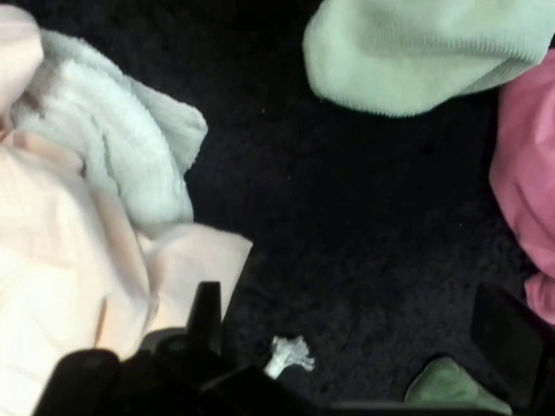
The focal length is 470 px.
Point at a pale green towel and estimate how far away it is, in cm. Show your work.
Position in the image: (399, 53)
Edge pixels: (305, 58), (542, 58)
Apparent span = 542 − 305 = 237 px
Real span ≈ 12.2 cm
Depth = focal length × real span / apparent span = 470 × 12.2 / 237 = 24.2 cm
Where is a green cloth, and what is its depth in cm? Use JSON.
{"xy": [445, 384], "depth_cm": 35.2}
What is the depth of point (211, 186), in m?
0.314
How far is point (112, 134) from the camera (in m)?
0.253
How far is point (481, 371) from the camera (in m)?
0.365
